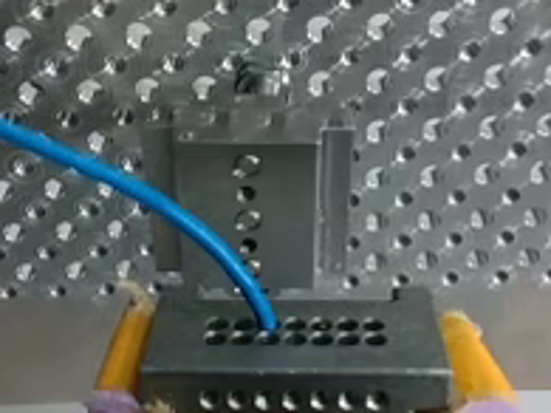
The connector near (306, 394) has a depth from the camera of 112mm.
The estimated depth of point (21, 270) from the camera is 347mm.
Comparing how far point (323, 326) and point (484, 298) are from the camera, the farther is point (484, 298).
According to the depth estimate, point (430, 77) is 294mm from the camera.
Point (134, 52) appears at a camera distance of 288mm.
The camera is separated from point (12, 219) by 330mm.
